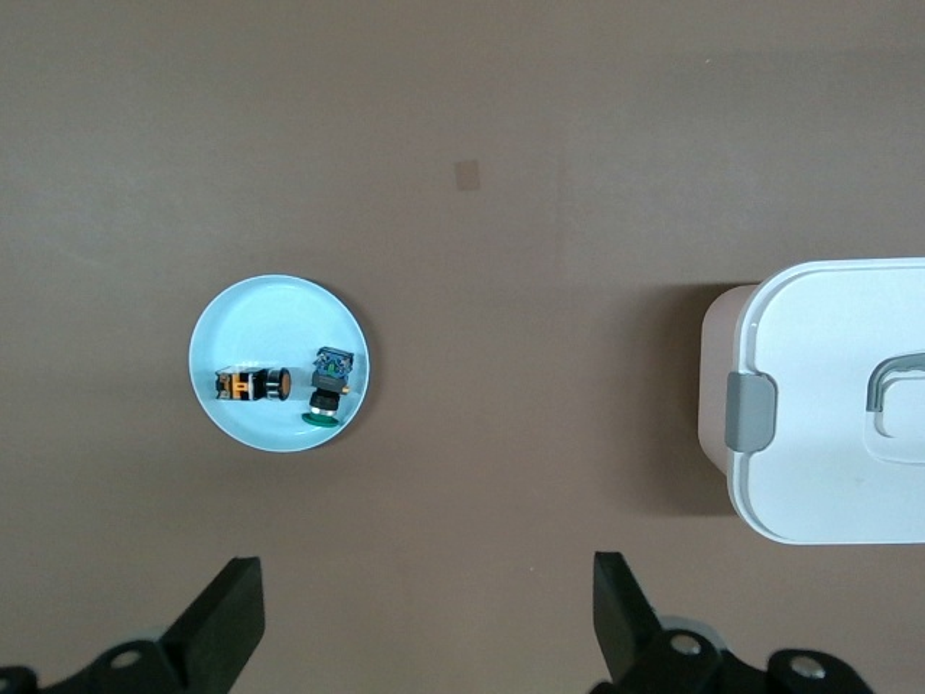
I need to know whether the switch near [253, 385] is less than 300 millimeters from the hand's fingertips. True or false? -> False
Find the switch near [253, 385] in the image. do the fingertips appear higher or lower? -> Lower
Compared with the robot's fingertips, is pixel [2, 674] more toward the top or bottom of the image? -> Bottom
